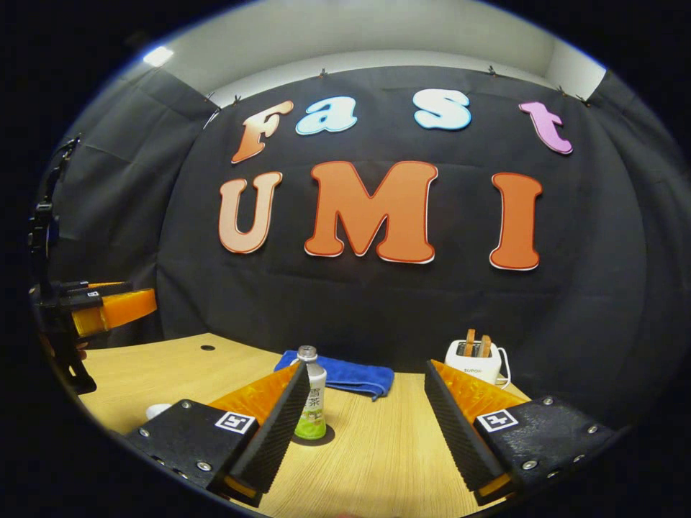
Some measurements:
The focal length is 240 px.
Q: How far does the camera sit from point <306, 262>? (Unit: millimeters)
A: 629
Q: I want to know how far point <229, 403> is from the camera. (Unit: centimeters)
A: 8.0
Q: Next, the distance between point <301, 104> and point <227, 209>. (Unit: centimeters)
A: 58.5
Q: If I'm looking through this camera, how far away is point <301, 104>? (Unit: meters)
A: 0.757
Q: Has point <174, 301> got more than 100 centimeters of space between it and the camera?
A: No
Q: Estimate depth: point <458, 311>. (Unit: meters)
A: 0.512
